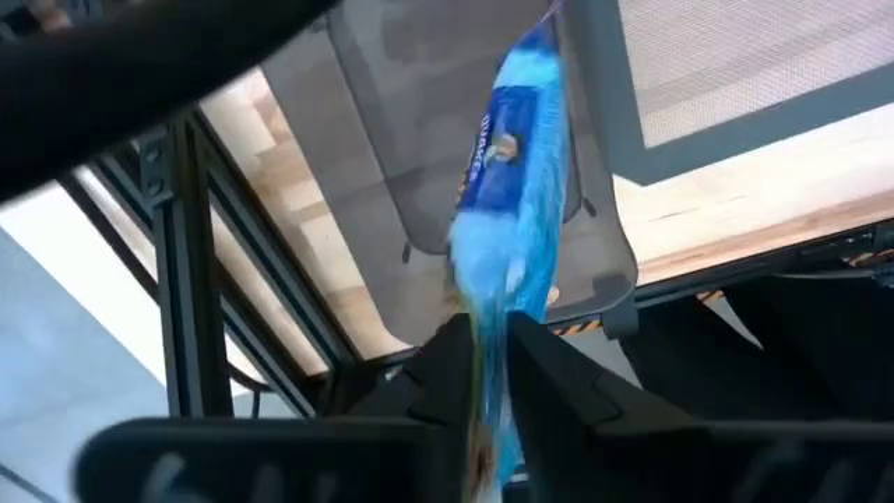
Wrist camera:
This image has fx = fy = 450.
| left or right from the fingertips to the grey bin at (x=418, y=168) | Left |
| tool-frame planar TCP move to the blue bar at (x=510, y=152) | 0.5cm right, 4.1cm up |
| the grey bin at (x=418, y=168) depth along approach from fingertips | 20.1cm |
| gap fingertips the wrapper at (x=486, y=315) | 1.6cm |
| tool tip to the blue bar at (x=510, y=152) along axis | 1.7cm |
